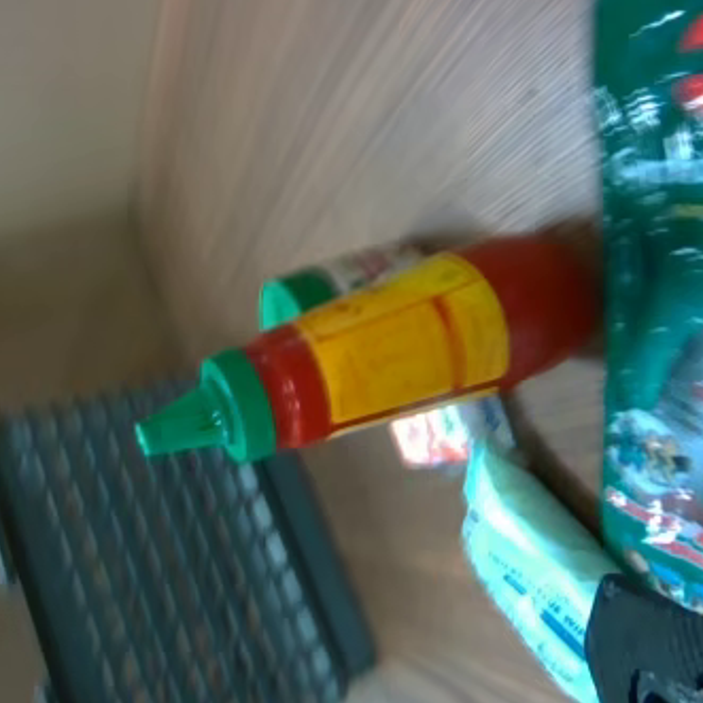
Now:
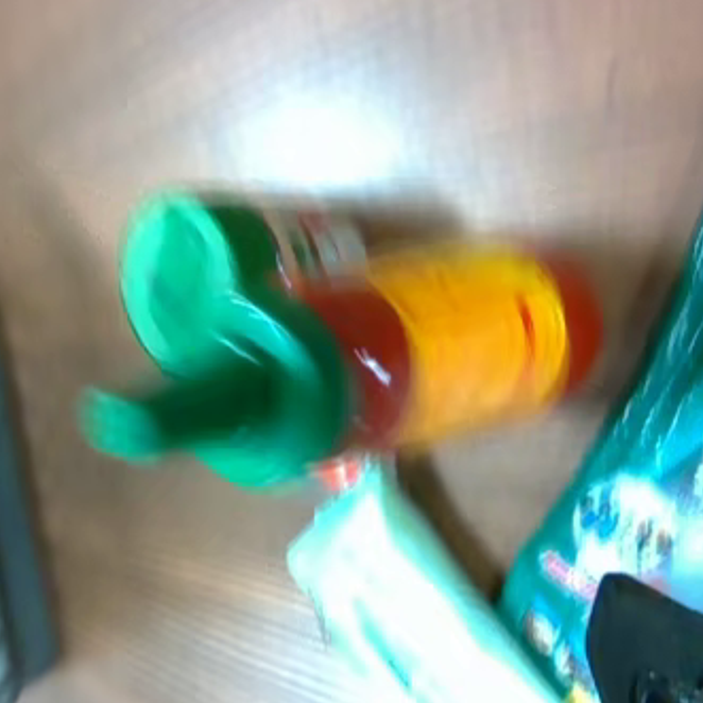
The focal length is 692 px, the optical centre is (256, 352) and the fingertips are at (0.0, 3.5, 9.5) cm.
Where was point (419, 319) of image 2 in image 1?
[330, 343]
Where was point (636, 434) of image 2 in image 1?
[625, 369]
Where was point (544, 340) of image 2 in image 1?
[471, 324]
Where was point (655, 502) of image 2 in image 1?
[658, 428]
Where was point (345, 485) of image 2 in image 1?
[464, 461]
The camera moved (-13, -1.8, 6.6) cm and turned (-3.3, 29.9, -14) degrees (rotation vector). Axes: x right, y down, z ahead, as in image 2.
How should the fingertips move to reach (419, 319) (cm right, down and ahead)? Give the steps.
In image 1: (330, 343)
Lens distortion: small
Corrected for the turn = (330, 343) rotated by (3.3, -29.9, 14) degrees = (-40, 272)
Shift in x = -40 - 419 = -459 px
Pixels from centre = -40 - 256 = -296 px
Depth = (focal length · move right - pixels from centre · move ahead) / shift = (692 · (-13) - (-296) · 6.6) / (-459) = (-8996 - (-1953.6)) / (-459) = -7042.4 / (-459) = 15.3 cm
Right of the camera = (x - centre x) · depth / focal length = (419 - 256) · 15.3 / 692 = 3.6 cm
Down from the camera = (y - centre y) · depth / focal length = (319 - 352) · 15.3 / 692 = -0.7 cm
Offset = (right, down, depth) - fingertips = (3.6, -0.7, 15.3) - (0.0, 3.5, 9.5) = (3.6, -4.2, 5.8) cm
If I closed now, would that point be between the fingertips? no
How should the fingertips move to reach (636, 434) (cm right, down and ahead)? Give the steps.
In image 1: (625, 369)
Lens distortion: small
Corrected for the turn = (625, 369) rotated by (3.3, -29.9, 14) degrees = (228, 366)
Shift in x = 228 - 636 = -408 px
Pixels from centre = 228 - 256 = -28 px
Depth = (focal length · move right - pixels from centre · move ahead) / shift = (692 · (-13) - (-28) · 6.6) / (-408) = (-8996 - (-184.8)) / (-408) = -8811.2 / (-408) = 21.6 cm
Right of the camera = (x - centre x) · depth / focal length = (636 - 256) · 21.6 / 692 = 11.9 cm
Down from the camera = (y - centre y) · depth / focal length = (434 - 352) · 21.6 / 692 = 2.6 cm
Offset = (right, down, depth) - fingertips = (11.9, 2.6, 21.6) - (0.0, 3.5, 9.5) = (11.9, -0.9, 12.1) cm
If I closed now, would that point be between the fingertips? no
